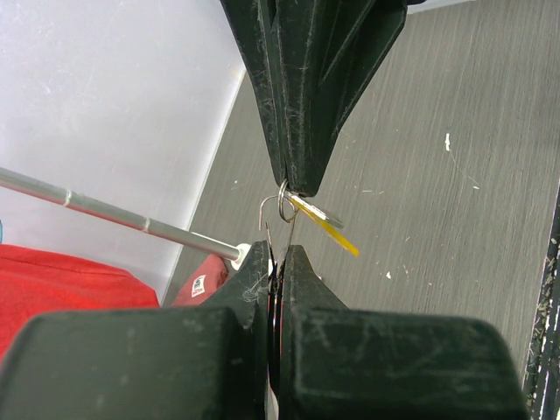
please estimate depth for the spot at 230,95
Measure in m. Answer in JSON. Answer: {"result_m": 0.917}
please estimate depth for the spot at 536,255
Measure in m. Answer in JSON. Answer: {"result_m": 0.438}
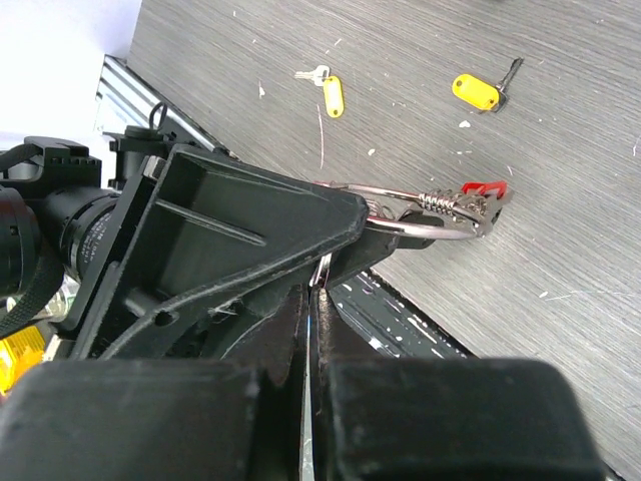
please estimate depth for the spot at 367,214
Measure in m. Answer in JSON. Answer: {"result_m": 0.130}
please estimate depth for the spot at 331,110
Measure in m. Answer in JSON. Answer: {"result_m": 0.478}
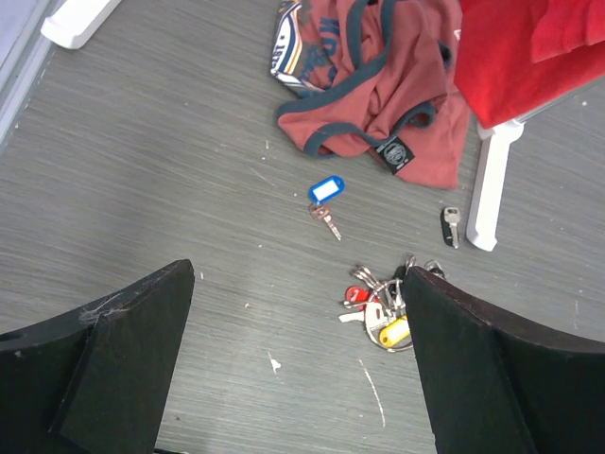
please estimate depth for the spot at 28,104
Measure in m. Answer in JSON. Answer: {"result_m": 0.375}
please estimate depth for the spot at 496,189
Measure in m. Answer in JSON. Answer: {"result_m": 0.485}
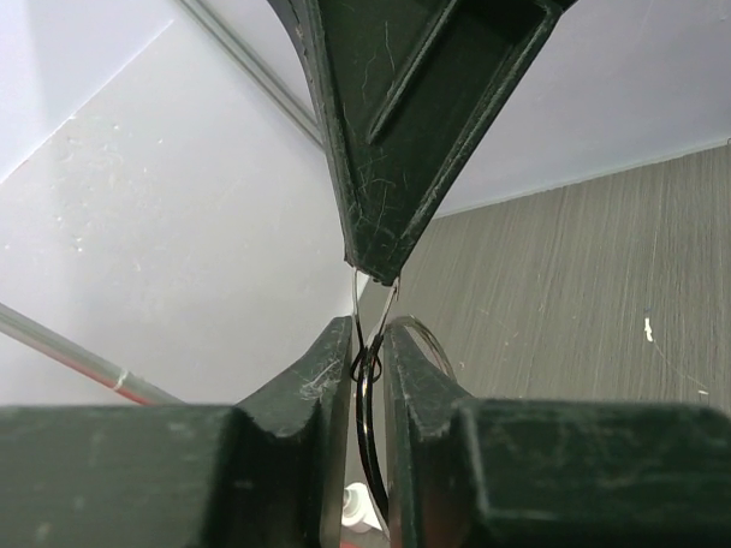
please estimate depth for the spot at 557,15
Measure in m. Answer in JSON. Answer: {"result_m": 0.113}
please estimate depth for the spot at 723,227
Measure in m. Answer in JSON. Answer: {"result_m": 0.535}
